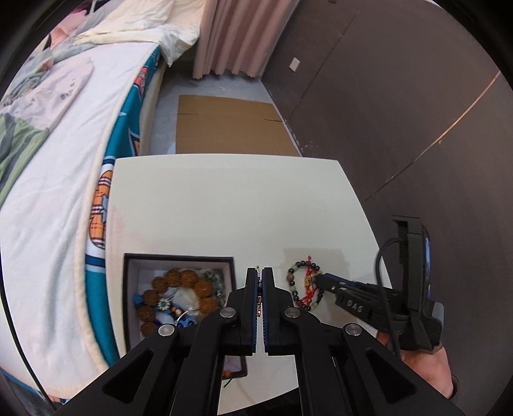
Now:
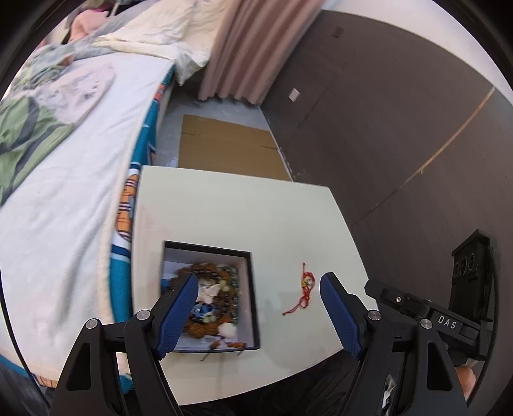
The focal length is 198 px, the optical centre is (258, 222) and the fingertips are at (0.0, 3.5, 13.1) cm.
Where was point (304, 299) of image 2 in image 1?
[305, 301]
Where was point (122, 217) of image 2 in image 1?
[95, 222]
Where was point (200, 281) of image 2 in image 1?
[178, 291]
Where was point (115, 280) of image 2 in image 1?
[92, 294]
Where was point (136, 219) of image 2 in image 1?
[108, 223]
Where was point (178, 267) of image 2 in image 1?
[152, 277]
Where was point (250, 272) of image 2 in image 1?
[233, 278]
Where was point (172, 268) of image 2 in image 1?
[146, 278]
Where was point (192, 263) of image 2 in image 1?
[169, 270]
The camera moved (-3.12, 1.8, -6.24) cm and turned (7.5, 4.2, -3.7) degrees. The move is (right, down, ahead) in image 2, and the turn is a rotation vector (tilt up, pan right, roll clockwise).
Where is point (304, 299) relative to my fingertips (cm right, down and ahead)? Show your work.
In image 1: (305, 301)
Lens distortion: small
Without the rotation = (305, 301) rotated by (-7.5, -4.2, 3.7) degrees = (286, 334)
Parallax in y = 334 − 299 = 35 px
Pixels from centre = 334 − 222 = 112 px
Depth = (focal length × move down − pixels from centre × move ahead) / parallax = (198 × 1.8 − 112 × (-6.24)) / 35 = (356.4 − (-698.88)) / 35 = 1055.28 / 35 = 30.2 cm
Right of the camera ≈ 7.6 cm
Down from the camera ≈ 12.7 cm
Offset = (right, down, depth) − fingertips = (7.6, 12.7, 30.2) − (0.0, 3.5, 13.1) = (7.6, 9.2, 17.1) cm
If I closed now, would that point be between the fingertips? no
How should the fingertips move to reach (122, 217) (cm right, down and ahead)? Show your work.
In image 1: (95, 222)
Lens distortion: too large to triangulate
Depth by eye ≈ 24.2 cm
Right of the camera ≈ -20.0 cm
Down from the camera ≈ -0.8 cm
Offset = (right, down, depth) − fingertips = (-20.0, -0.8, 24.2) − (0.0, 3.5, 13.1) = (-20.0, -4.3, 11.1) cm
If I closed now, would that point be between the fingertips? no
